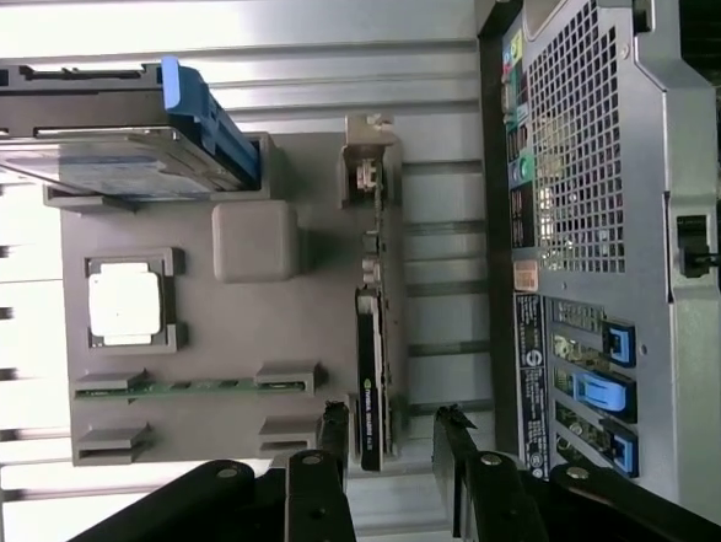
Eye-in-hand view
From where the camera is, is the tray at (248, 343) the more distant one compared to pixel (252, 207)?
Yes.
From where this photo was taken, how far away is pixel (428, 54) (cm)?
31.8 cm from the camera.
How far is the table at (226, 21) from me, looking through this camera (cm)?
I'd estimate 31.7 cm.
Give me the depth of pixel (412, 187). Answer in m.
I'd estimate 0.320 m.
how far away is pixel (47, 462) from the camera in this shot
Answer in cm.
It's about 32.0 cm away.
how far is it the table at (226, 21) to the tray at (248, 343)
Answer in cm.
Roughly 21.1 cm in a straight line.
